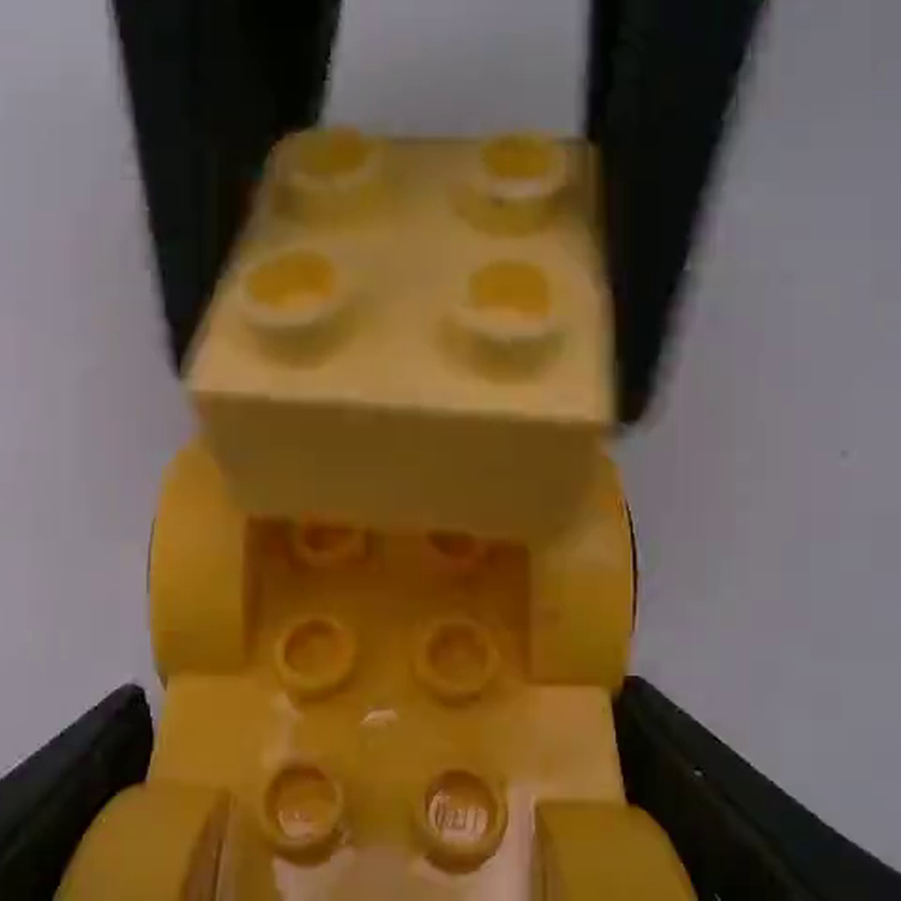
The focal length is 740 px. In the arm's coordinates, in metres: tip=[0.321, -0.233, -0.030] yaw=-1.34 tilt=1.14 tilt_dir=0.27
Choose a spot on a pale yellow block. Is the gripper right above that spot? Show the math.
Pale yellow block: pixel (408, 423)
Going straight down, the gripper lands at: (380, 723)
Error right in the picture ≈ 0.006 m
Error up in the picture ≈ 0.008 m
Picture right, in the arm's axes = (cos(yaw), sin(yaw)) = (cos(-1.34), sin(-1.34)) = (0.229, -0.973)
Picture up, in the arm's axes = (-sin(yaw), cos(yaw)) = (0.973, 0.229)
Move = error right × picture right + error up × picture up = 0.006 × (0.229, -0.973) + 0.008 × (0.973, 0.229) = (0.009, -0.004) m
New position = tip + move = (0.321, -0.233) + (0.009, -0.004) = (0.330, -0.237) m
Distance to move = √(0.009² + (-0.004)²) = 0.010 m
Lined up (within 0.02 m)? 0.010 < 0.02, so yes
